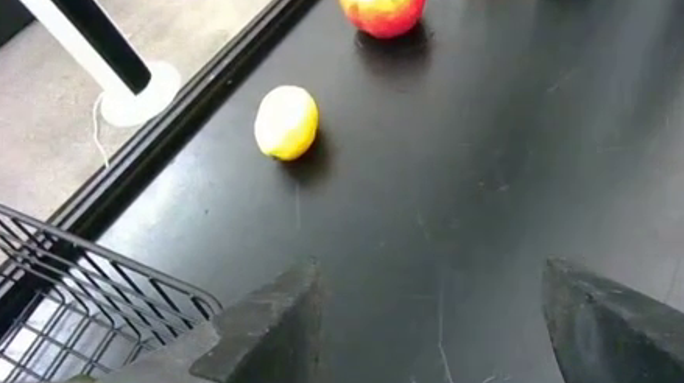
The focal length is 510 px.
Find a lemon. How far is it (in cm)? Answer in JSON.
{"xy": [285, 123], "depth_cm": 40.6}
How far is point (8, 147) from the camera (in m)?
1.830
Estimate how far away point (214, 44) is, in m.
1.974
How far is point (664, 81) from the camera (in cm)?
40.3
